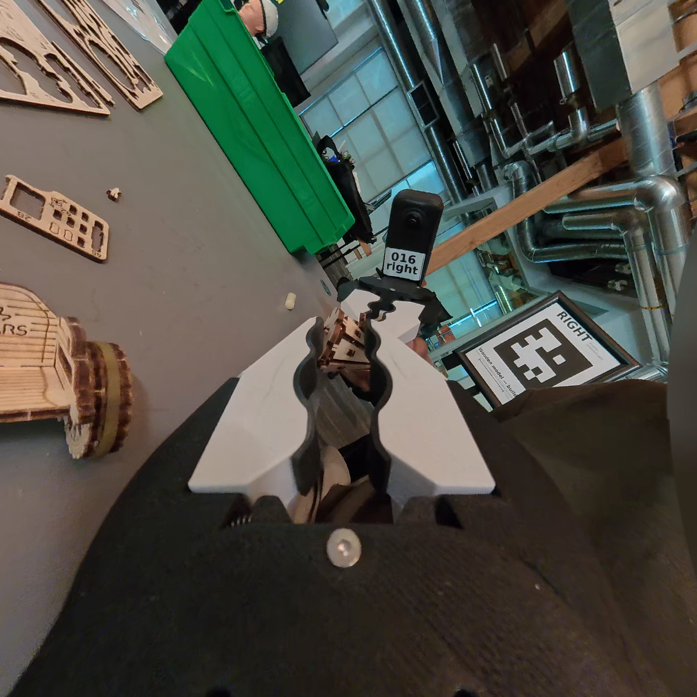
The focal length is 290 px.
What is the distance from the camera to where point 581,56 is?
1.949 meters

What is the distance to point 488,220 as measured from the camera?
8.435ft

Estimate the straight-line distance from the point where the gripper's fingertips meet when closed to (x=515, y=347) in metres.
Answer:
0.741

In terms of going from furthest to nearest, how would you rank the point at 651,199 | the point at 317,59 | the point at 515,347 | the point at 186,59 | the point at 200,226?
the point at 317,59
the point at 651,199
the point at 515,347
the point at 186,59
the point at 200,226

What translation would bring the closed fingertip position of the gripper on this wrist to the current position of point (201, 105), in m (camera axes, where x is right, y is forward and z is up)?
(-0.183, 0.212, 0.289)

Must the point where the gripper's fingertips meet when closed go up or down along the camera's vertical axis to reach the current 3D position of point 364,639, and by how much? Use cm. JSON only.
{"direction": "down", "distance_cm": 5.5}

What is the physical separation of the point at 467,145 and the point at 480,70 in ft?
2.981

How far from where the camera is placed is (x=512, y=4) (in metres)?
3.013

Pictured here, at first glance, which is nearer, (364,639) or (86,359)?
(364,639)

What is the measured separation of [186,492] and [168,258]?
16.5 cm

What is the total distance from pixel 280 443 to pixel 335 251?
339.5 centimetres

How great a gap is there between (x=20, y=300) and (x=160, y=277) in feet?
0.316

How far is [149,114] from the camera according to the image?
0.250m

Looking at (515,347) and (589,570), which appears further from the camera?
(515,347)

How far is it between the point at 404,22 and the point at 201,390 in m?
6.694

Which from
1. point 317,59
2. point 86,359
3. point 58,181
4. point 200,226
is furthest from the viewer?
point 317,59

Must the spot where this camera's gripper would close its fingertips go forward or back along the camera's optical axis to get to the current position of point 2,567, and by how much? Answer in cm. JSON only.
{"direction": "back", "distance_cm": 8.3}

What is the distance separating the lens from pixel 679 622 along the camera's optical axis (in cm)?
14.7

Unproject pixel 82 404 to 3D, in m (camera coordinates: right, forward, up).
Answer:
(-0.063, 0.069, -0.013)

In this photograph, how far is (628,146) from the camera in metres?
2.023

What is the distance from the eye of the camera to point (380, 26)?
4.735 m

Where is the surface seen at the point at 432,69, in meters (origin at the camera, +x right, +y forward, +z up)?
(1.192, 4.131, 3.941)

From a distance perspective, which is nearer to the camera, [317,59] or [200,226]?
[200,226]

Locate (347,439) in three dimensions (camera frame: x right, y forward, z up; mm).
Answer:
(-2, 669, -209)

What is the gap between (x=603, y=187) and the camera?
2193mm

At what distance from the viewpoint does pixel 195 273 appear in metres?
0.198
